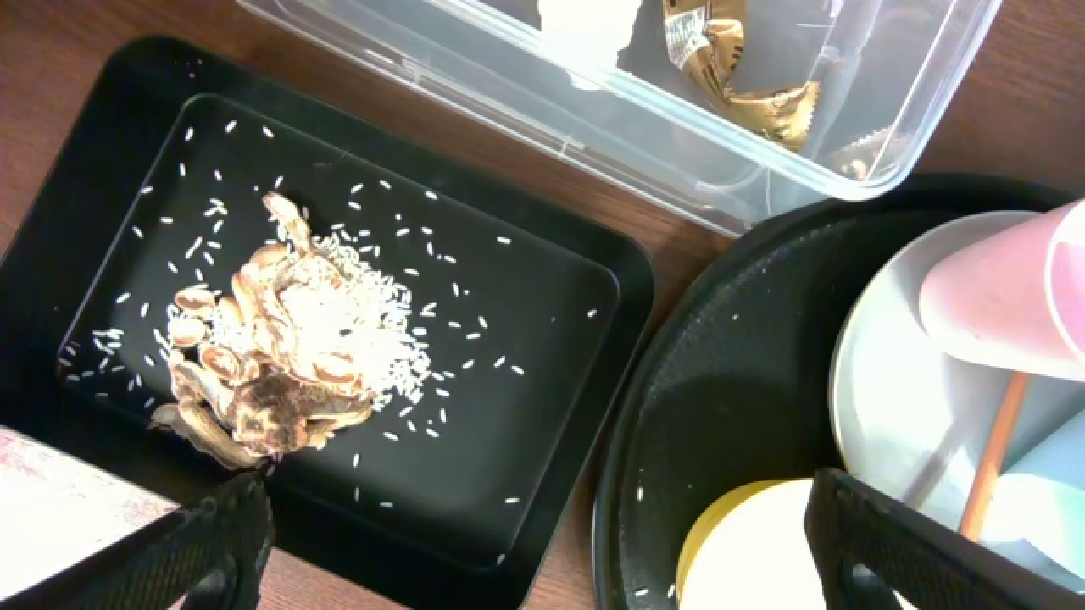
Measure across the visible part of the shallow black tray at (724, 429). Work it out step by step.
Actual size ~ 26.6 cm
Opposite edges: (595, 573), (940, 176)
Apparent size = sqrt((940 - 595)**2 + (573 - 176)**2) = 526 px
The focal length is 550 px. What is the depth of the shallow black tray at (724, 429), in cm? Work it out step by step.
Distance from the camera = focal length * actual size / apparent size = 550 * 26.6 / 526 = 27.8 cm
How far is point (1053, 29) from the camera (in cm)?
30.9
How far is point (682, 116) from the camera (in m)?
0.188
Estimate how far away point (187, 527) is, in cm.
7.3
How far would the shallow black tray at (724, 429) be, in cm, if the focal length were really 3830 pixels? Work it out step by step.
Distance from the camera = focal length * actual size / apparent size = 3830 * 26.6 / 526 = 193.7 cm
